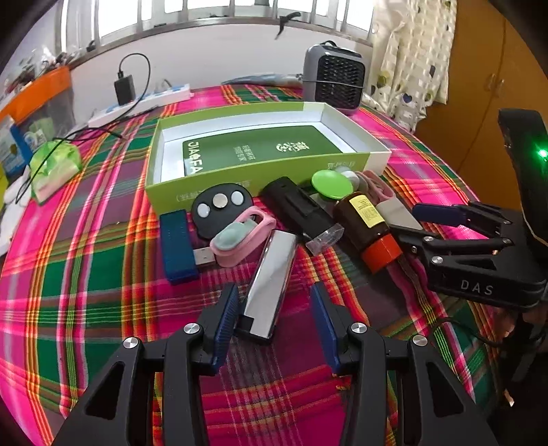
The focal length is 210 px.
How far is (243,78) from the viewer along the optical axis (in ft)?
1.426

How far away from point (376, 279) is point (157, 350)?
0.143m

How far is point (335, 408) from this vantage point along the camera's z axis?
0.085 metres

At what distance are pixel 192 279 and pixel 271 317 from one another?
0.056 meters

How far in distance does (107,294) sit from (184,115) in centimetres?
21.8

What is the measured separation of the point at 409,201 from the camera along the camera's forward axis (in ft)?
0.644

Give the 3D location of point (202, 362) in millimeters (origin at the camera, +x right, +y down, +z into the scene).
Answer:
(-26, 47, 64)

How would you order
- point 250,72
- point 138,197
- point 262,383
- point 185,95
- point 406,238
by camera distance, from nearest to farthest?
point 262,383 < point 406,238 < point 138,197 < point 185,95 < point 250,72

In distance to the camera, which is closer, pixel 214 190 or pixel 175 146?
pixel 214 190

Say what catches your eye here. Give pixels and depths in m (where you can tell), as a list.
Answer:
- green plastic bag [54,164]
- silver bar [270,274]: 0.127 m

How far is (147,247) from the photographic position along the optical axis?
0.140 meters

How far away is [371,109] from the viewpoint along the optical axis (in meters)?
0.413

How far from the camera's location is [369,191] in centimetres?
18.2

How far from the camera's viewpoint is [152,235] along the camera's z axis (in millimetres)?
147

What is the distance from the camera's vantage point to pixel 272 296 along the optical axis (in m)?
0.119

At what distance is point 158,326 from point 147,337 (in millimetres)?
11

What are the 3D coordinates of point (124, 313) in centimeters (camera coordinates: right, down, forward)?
(-9.9, 5.4, 10.8)

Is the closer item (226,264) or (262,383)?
(262,383)
